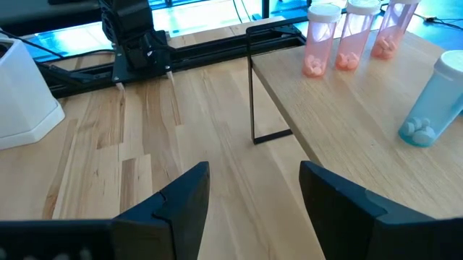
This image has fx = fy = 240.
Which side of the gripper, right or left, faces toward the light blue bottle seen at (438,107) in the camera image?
right
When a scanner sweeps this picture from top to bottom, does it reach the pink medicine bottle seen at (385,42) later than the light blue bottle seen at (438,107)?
no
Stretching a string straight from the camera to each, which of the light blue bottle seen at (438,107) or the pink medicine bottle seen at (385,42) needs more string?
the pink medicine bottle
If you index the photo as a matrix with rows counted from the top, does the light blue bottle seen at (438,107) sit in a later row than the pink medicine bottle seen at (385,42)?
yes
